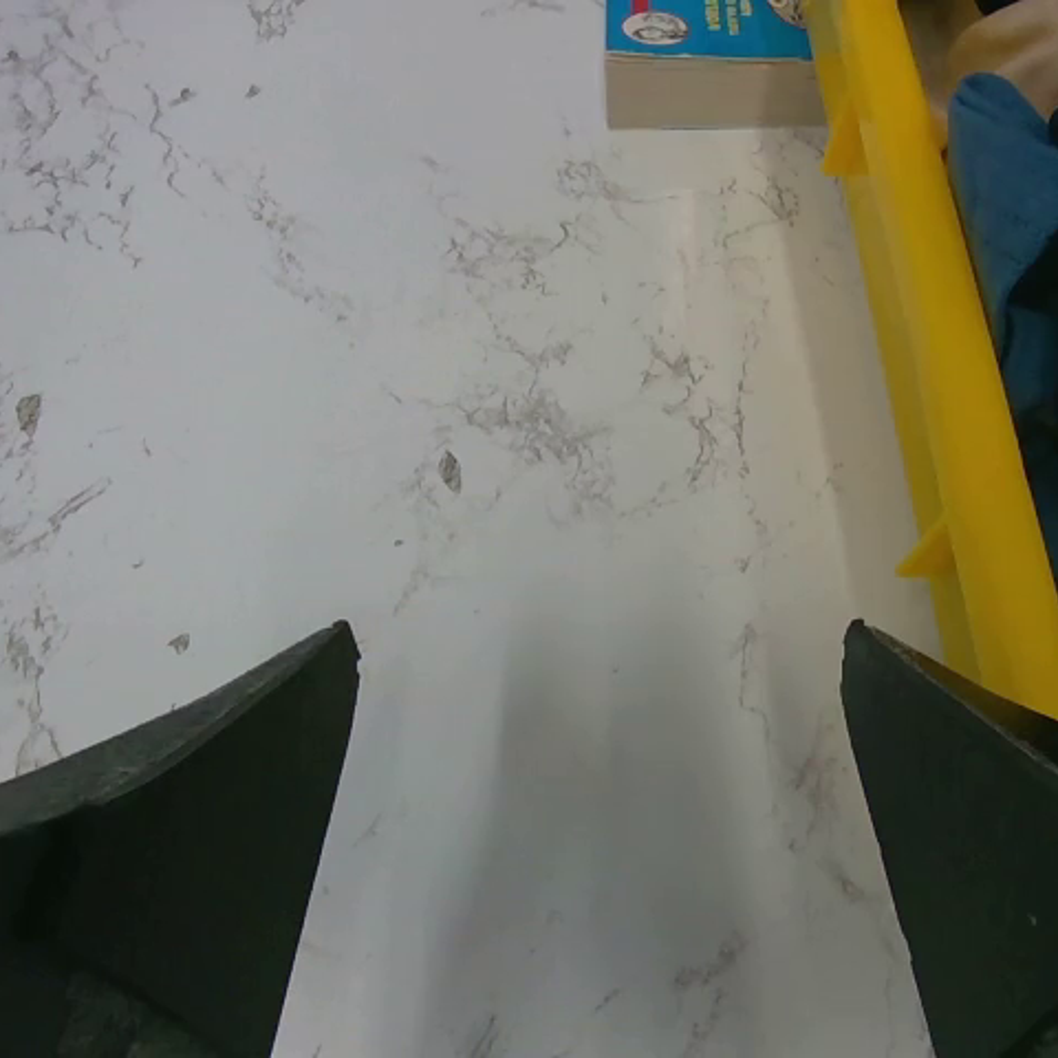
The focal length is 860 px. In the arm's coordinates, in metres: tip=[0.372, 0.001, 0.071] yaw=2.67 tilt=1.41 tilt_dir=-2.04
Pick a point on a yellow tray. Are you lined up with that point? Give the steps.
Yellow tray: at (981, 556)
Where the gripper would land if it went straight down: (605, 750)
Offset right in the picture ~ 0.065 m
Offset up in the picture ~ 0.011 m
Picture right, in the arm's axes = (cos(yaw), sin(yaw)) = (cos(2.67), sin(2.67)) = (-0.891, 0.454)
Picture up, in the arm's axes = (-sin(yaw), cos(yaw)) = (-0.454, -0.891)
Move = offset right * picture right + offset up * picture up = 0.065 * (-0.891, 0.454) + 0.011 * (-0.454, -0.891) = (-0.063, 0.020) m
Goal = tip + move = (0.372, 0.001) + (-0.063, 0.020) = (0.309, 0.021) m
Distance to move = sqrt((-0.063)**2 + 0.020**2) = 0.066 m
Lined up (within 0.02 m)? 0.066 >= 0.02, so no
